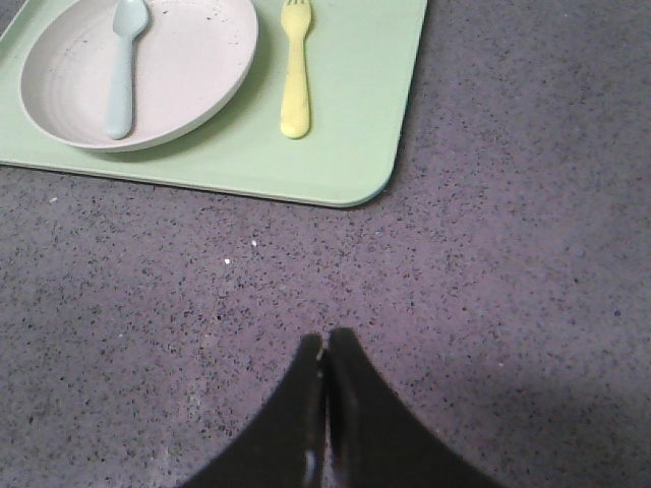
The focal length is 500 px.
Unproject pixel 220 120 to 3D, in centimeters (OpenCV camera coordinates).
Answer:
(-7.9, -8.6, 38.8)

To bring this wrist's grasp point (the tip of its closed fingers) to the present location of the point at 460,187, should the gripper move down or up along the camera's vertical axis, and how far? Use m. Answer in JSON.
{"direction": "up", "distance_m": 0.062}

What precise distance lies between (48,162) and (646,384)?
42.2cm

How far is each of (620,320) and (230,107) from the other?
0.302 meters

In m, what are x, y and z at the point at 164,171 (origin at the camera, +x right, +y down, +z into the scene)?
(-0.116, -0.045, 0.370)

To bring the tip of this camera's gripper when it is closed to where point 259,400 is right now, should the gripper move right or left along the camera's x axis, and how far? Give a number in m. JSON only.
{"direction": "left", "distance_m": 0.039}

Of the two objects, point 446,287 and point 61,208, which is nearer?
point 446,287

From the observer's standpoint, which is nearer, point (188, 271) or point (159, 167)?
point (188, 271)

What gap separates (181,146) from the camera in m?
0.380

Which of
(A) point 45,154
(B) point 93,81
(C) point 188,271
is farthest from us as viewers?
(B) point 93,81

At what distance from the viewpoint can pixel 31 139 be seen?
1.326 ft

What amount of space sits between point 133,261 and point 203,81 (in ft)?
0.514

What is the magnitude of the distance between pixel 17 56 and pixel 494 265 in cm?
44.8

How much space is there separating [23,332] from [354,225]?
226mm

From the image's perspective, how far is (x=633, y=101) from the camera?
34.8 centimetres

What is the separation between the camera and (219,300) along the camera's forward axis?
320mm

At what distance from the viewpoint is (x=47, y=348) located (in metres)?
0.321

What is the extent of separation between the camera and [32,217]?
37.1 cm

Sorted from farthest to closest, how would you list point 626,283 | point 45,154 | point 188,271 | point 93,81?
1. point 93,81
2. point 45,154
3. point 188,271
4. point 626,283

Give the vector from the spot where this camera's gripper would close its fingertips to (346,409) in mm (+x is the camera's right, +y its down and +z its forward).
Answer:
(1, -3, -35)

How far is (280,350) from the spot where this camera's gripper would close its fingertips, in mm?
189

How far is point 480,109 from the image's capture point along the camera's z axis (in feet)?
1.190

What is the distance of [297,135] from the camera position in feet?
1.203

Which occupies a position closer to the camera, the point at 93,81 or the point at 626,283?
the point at 626,283

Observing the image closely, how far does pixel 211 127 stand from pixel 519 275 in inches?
9.62

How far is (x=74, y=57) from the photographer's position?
434 mm

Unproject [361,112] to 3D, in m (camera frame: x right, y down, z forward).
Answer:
(0.029, -0.089, 0.373)
